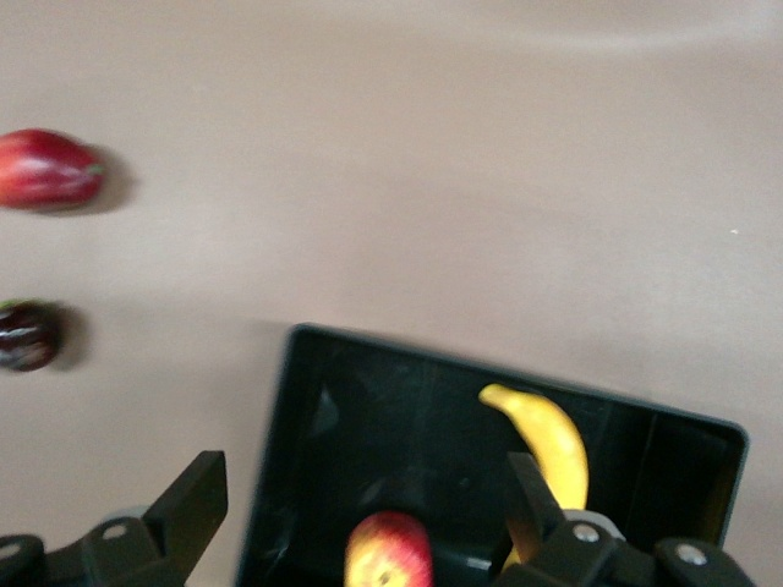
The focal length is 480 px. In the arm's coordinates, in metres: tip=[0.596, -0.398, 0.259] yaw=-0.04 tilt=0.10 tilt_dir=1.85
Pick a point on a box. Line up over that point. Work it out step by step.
Box: at (367, 427)
Where the gripper would land: (393, 370)
Offset right in the image: about -0.025 m
Offset up in the image: about -0.050 m
Image right, in the arm's axes = (cos(yaw), sin(yaw)) = (cos(-0.04), sin(-0.04)) = (0.999, -0.040)
Image up, in the arm's axes = (-sin(yaw), cos(yaw)) = (0.040, 0.999)
Move = offset right * image right + offset up * image up = -0.025 * (0.999, -0.040) + (-0.050) * (0.040, 0.999) = (-0.027, -0.049) m
Target = tip + move = (0.596, -0.398) + (-0.027, -0.049) = (0.569, -0.447) m
Distance to move = sqrt((-0.027)^2 + (-0.049)^2) = 0.056 m
Lined up already (within 0.02 m)? 0.056 >= 0.02, so no
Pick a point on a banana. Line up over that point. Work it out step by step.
Banana: at (545, 440)
Where the gripper would land: (393, 370)
Offset right in the image: about 0.120 m
Offset up in the image: about -0.051 m
Image right, in the arm's axes = (cos(yaw), sin(yaw)) = (cos(-0.04), sin(-0.04)) = (0.999, -0.040)
Image up, in the arm's axes = (-sin(yaw), cos(yaw)) = (0.040, 0.999)
Move = offset right * image right + offset up * image up = 0.120 * (0.999, -0.040) + (-0.051) * (0.040, 0.999) = (0.118, -0.056) m
Target = tip + move = (0.596, -0.398) + (0.118, -0.056) = (0.714, -0.454) m
Distance to move = sqrt(0.118^2 + (-0.056)^2) = 0.131 m
Lined up already (within 0.02 m)? 0.131 >= 0.02, so no
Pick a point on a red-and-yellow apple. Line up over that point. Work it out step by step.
Red-and-yellow apple: at (389, 553)
Where the gripper would land: (393, 370)
Offset right in the image: about -0.004 m
Offset up in the image: about -0.130 m
Image right, in the arm's axes = (cos(yaw), sin(yaw)) = (cos(-0.04), sin(-0.04)) = (0.999, -0.040)
Image up, in the arm's axes = (-sin(yaw), cos(yaw)) = (0.040, 0.999)
Move = offset right * image right + offset up * image up = -0.004 * (0.999, -0.040) + (-0.130) * (0.040, 0.999) = (-0.009, -0.130) m
Target = tip + move = (0.596, -0.398) + (-0.009, -0.130) = (0.587, -0.528) m
Distance to move = sqrt((-0.009)^2 + (-0.130)^2) = 0.130 m
Lined up already (within 0.02 m)? 0.130 >= 0.02, so no
